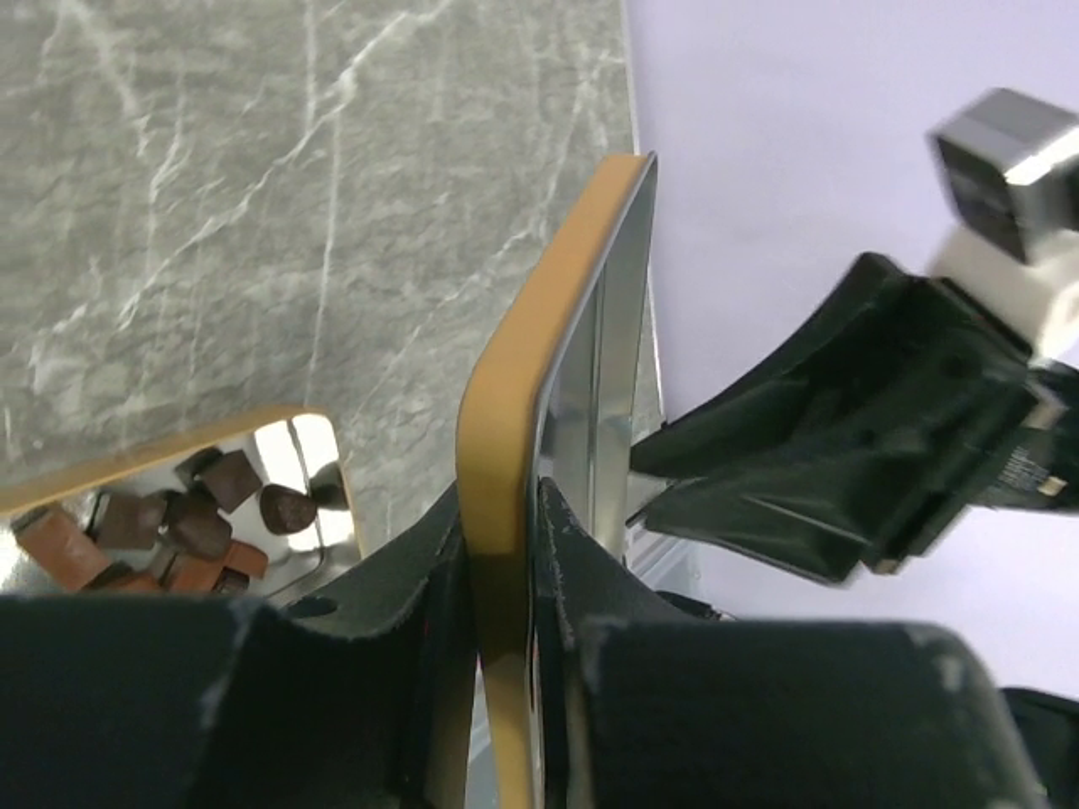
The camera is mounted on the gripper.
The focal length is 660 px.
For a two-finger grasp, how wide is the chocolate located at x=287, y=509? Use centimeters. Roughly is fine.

Approx. 3 cm

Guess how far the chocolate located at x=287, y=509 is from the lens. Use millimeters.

Approx. 396 mm

